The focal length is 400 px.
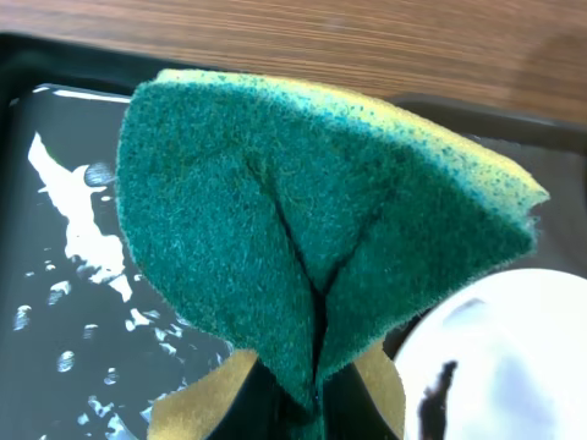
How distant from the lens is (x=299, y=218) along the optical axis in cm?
6.7

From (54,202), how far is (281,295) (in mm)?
187

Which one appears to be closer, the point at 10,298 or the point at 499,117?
the point at 10,298

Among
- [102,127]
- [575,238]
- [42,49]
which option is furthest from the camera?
[575,238]

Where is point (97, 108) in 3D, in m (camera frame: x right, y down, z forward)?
(-0.107, -0.061, 0.218)

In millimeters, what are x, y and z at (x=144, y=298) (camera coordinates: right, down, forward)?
(-78, 41, 211)

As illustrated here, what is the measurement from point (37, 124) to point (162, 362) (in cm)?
14.3

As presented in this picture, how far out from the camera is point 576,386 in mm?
226

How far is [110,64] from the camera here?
0.642ft

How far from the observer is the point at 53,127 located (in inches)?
8.45

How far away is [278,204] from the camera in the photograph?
6.7 centimetres

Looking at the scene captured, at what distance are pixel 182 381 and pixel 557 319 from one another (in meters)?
0.22

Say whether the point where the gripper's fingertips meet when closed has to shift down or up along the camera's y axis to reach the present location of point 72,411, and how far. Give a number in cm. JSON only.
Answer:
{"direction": "down", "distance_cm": 6.2}

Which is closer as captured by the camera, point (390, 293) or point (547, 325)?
point (390, 293)

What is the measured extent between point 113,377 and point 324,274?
0.18m

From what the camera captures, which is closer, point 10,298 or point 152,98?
point 152,98

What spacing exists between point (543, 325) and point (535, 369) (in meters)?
0.03

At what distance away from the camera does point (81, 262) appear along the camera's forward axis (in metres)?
0.21

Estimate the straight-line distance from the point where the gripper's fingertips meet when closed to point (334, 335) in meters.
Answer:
0.03

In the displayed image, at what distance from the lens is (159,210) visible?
6.9cm

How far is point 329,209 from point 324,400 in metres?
0.03

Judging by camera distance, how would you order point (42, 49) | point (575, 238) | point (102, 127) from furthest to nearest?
point (575, 238), point (102, 127), point (42, 49)

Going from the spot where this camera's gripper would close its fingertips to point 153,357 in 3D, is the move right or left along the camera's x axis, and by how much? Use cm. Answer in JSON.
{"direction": "left", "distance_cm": 7.5}

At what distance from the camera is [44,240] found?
0.685 feet

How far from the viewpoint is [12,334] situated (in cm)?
20.2

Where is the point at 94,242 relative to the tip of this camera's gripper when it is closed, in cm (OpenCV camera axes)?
(-10.6, -2.2, 11.6)

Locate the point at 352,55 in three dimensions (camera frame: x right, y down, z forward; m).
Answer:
(0.036, -0.101, 0.241)
